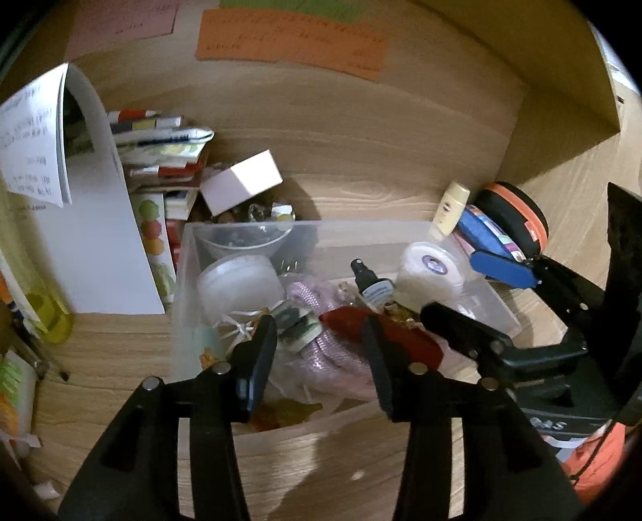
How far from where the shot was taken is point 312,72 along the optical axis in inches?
8.31

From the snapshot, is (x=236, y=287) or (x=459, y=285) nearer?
(x=236, y=287)

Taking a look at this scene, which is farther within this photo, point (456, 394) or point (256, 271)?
point (256, 271)

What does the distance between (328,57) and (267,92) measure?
0.079 m

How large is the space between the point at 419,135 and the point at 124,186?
0.346m

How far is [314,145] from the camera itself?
272 millimetres

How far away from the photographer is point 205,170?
0.664ft

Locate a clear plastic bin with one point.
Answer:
(182,289)

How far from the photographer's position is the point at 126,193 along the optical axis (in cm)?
11.7

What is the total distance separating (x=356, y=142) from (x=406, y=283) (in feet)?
0.619

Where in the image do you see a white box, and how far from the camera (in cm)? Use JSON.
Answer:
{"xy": [240, 180], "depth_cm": 20.2}

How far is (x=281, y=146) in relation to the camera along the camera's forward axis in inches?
10.27

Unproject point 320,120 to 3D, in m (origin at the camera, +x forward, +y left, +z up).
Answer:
(0.254, 0.000, 0.161)

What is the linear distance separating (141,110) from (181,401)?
262 millimetres

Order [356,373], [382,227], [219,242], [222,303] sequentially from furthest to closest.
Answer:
[382,227] → [219,242] → [222,303] → [356,373]

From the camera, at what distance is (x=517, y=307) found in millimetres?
293

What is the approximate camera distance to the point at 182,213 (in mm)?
170

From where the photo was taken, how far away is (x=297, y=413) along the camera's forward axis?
10.6 centimetres

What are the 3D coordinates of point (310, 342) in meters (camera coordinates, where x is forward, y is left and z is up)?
(0.133, 0.005, -0.047)

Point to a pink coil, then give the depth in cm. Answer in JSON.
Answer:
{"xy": [324, 356], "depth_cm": 12.8}
